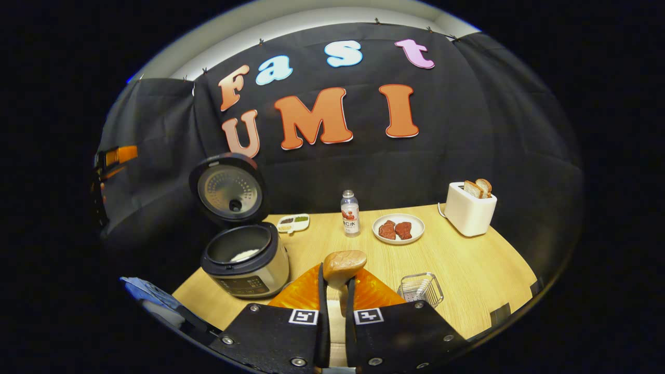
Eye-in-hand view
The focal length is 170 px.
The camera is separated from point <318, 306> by 3 inches.
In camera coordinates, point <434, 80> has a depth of 21 inches.
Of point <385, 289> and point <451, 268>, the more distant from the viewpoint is point <451, 268>.
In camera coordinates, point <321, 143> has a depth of 30 inches.
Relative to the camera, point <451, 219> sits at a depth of 20 inches.
